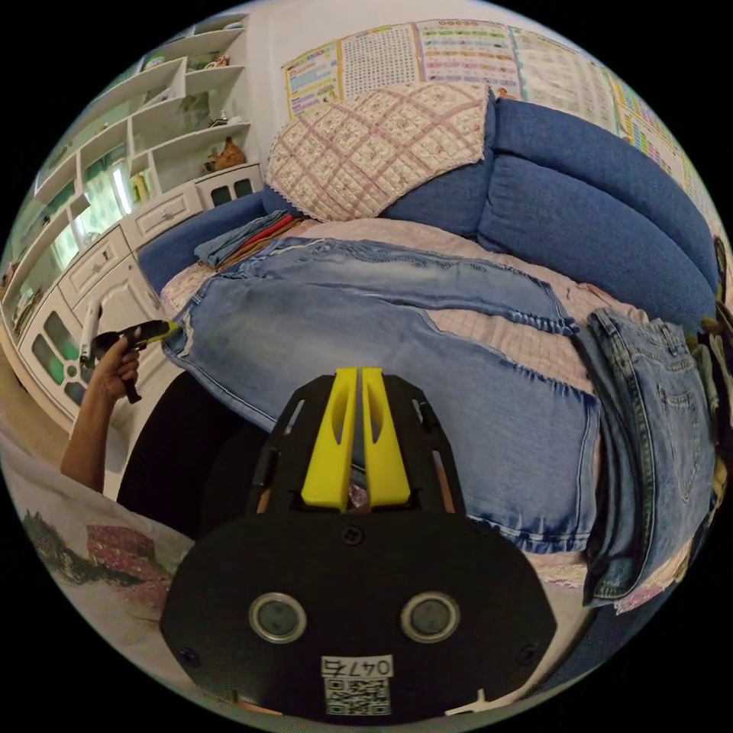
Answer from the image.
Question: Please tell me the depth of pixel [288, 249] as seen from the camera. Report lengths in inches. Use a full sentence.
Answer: Along the camera's viewing axis, pixel [288, 249] is 26.4 in out.

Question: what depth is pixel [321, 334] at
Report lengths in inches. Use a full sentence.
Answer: The distance from the camera to pixel [321, 334] is 14.3 in.

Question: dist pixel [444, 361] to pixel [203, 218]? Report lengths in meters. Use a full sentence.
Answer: The segment joining pixel [444, 361] and pixel [203, 218] has a length of 1.434 m.

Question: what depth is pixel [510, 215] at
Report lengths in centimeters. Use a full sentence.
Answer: In this image, the depth of pixel [510, 215] is roughly 47.5 cm.

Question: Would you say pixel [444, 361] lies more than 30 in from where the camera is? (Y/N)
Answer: N

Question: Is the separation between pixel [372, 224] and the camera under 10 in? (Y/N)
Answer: N

